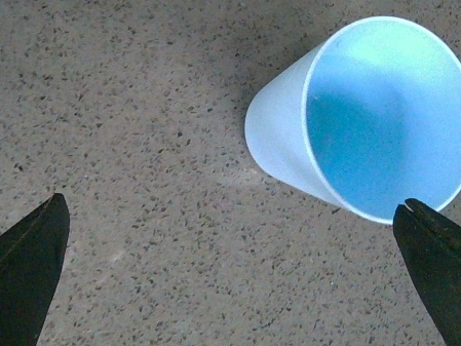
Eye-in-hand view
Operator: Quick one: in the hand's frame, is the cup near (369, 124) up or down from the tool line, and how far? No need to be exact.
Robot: 32 mm down.
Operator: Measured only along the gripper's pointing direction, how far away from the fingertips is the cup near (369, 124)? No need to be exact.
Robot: About 99 mm.
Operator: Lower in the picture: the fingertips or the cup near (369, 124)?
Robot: The fingertips.
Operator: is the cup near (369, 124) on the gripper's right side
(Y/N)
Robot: Y.
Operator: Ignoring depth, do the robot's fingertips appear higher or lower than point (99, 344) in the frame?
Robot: Higher.
